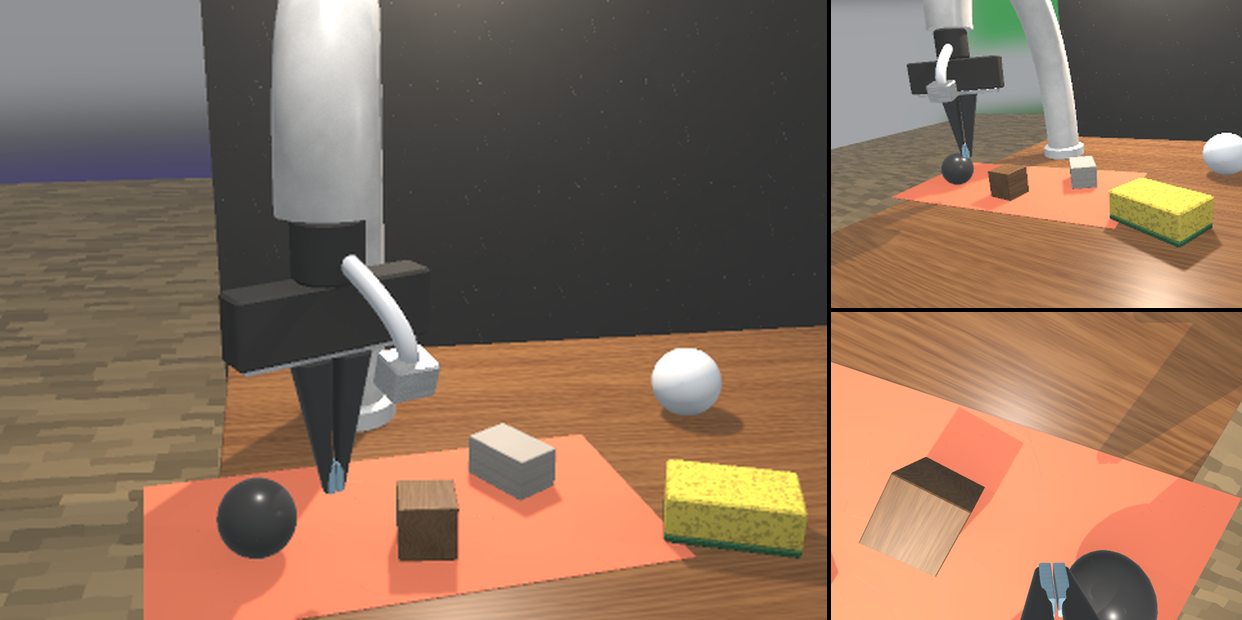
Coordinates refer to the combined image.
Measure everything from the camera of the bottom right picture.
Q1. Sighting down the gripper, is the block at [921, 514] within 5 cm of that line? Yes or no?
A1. no

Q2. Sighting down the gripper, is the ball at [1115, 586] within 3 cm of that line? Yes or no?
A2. no

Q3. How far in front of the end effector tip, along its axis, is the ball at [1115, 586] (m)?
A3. 0.015 m

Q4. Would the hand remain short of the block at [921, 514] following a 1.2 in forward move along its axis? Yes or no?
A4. no

